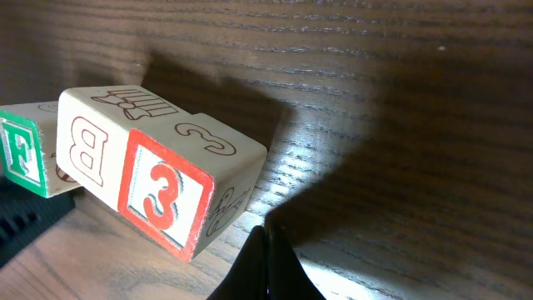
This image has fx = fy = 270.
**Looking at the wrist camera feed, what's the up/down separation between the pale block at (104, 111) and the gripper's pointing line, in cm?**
In the end effector frame, the vertical misalignment between the approach axis and the pale block at (104, 111) is 4.9 cm up.

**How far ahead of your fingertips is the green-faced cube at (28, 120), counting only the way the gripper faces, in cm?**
In the gripper's forward direction, the gap from the tips to the green-faced cube measures 1.4 cm.

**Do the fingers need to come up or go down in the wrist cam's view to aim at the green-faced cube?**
In the camera picture, the jaws need to travel toward the green-faced cube by going up.

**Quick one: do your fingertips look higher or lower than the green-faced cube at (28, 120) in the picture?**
The fingertips are lower in the picture.

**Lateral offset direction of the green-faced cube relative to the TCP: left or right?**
With the gripper as reference, the green-faced cube sits to the left.

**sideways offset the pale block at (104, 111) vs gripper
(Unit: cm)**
Taken left-right from the claw, the pale block at (104, 111) is located 4.6 cm left.

